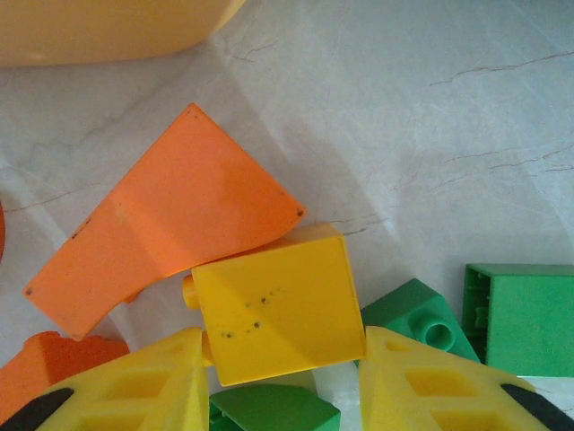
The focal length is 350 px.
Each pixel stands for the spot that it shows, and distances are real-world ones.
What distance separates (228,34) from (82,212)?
75 millimetres

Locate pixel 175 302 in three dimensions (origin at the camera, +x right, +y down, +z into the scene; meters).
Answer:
(-0.036, 0.029, 0.118)

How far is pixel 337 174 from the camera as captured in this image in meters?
0.115

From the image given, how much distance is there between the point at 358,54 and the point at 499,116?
5.0cm

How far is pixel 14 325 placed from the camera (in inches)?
4.69

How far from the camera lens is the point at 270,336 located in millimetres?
83

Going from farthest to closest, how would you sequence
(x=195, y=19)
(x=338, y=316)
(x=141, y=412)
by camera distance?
(x=195, y=19)
(x=338, y=316)
(x=141, y=412)

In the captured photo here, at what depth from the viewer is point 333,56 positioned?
112 millimetres

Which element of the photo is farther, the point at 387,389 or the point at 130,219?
the point at 130,219

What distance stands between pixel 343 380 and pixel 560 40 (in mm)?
131

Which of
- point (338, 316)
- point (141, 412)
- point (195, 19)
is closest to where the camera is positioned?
point (141, 412)

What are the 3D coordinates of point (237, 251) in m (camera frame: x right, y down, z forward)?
(-0.011, 0.008, 0.085)

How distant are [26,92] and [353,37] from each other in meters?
0.107

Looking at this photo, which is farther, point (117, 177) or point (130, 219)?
point (117, 177)

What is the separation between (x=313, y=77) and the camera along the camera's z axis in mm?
112

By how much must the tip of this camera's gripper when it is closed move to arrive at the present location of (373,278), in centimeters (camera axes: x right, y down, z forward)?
(3.0, -1.4, 2.5)

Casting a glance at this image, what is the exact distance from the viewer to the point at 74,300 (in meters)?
0.086

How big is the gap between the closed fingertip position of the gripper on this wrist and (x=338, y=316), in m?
0.020

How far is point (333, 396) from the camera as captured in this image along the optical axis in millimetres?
121

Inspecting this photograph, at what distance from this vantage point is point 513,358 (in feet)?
0.342

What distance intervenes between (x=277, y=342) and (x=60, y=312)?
0.054 m

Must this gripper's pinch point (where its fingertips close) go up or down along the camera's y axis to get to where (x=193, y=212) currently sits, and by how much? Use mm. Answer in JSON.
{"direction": "up", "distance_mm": 36}

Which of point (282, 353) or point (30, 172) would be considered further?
point (30, 172)

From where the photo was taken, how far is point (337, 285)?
3.24 inches

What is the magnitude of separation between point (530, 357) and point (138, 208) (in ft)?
0.390

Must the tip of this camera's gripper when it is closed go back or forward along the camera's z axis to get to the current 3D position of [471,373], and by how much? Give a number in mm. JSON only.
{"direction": "back", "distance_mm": 27}

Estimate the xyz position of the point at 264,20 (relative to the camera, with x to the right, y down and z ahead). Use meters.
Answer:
(-0.006, -0.062, 0.111)
